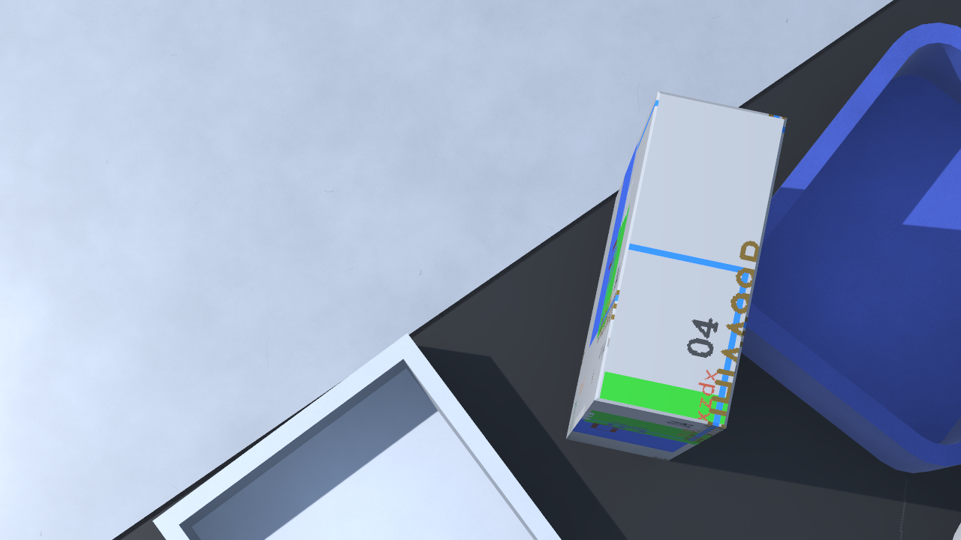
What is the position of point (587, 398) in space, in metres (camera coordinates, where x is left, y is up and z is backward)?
(-0.032, -0.038, -0.637)

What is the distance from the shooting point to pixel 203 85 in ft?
4.695

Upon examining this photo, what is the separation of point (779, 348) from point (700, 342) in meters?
0.131

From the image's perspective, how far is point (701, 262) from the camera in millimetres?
591

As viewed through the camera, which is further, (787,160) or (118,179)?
(118,179)

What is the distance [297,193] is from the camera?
1.421 m

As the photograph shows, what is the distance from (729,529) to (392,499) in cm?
11.9

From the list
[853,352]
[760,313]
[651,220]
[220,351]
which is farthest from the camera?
[220,351]

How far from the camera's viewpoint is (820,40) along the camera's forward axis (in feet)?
4.716

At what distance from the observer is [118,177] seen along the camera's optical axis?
1.422 m

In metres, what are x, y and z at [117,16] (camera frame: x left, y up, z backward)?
(0.243, 0.170, -1.437)

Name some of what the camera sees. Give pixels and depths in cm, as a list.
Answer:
- box [677,278]: 59.0 cm

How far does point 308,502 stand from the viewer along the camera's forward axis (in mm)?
752

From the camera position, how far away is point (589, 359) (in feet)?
2.257

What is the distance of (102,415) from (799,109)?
2.421 ft

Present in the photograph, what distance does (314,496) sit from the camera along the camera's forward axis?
0.752 m

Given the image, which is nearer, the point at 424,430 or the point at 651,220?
the point at 651,220

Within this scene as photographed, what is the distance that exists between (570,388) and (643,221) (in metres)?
0.178
